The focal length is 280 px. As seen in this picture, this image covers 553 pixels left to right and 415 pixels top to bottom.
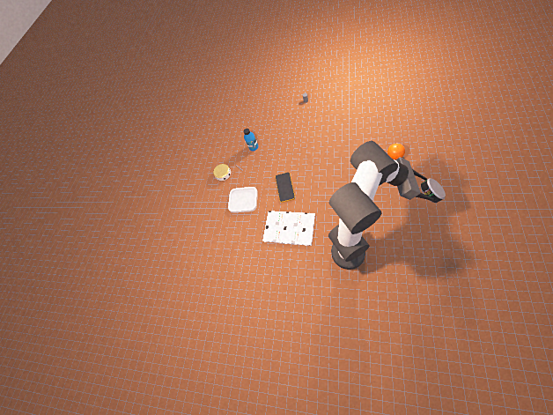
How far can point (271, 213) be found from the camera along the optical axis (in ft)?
4.083

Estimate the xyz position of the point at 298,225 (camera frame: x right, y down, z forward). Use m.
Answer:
(0.096, 0.076, 1.190)

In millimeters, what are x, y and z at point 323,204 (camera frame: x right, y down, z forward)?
(206, -11, 1219)

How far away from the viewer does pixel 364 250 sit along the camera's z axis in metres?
0.962

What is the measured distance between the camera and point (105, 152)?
1702 mm

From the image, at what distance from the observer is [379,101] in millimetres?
1408

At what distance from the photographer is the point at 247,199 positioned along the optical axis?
4.318 ft

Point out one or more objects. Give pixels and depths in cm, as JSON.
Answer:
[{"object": "tray", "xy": [243, 199], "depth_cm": 132.1}, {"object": "can", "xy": [222, 172], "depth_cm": 138.3}, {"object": "phone", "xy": [284, 187], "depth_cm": 129.4}]

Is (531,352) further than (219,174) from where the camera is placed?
No

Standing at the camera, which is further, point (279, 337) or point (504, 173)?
point (504, 173)

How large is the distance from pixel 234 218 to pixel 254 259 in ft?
0.746

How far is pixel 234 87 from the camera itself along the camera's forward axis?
1.707 m

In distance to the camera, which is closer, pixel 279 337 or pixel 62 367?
pixel 279 337

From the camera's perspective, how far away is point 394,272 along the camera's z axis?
3.382 ft

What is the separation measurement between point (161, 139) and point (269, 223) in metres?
0.901

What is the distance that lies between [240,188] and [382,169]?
715mm

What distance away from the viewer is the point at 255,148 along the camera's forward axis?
4.708 feet

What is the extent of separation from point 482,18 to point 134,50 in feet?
7.649
